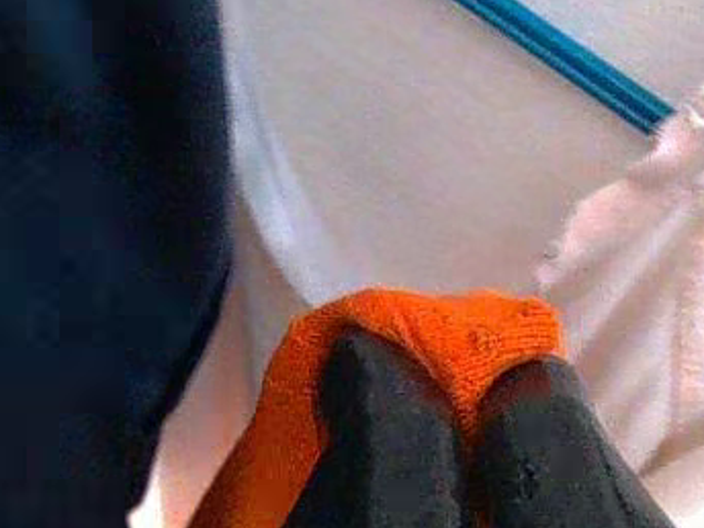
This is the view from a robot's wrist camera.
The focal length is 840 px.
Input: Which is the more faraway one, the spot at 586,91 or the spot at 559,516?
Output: spot at 586,91
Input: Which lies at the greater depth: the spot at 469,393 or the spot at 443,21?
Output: spot at 443,21
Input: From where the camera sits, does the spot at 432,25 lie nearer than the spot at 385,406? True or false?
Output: false
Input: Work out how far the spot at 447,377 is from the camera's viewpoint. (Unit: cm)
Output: 8.2
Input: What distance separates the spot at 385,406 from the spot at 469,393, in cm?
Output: 1.2
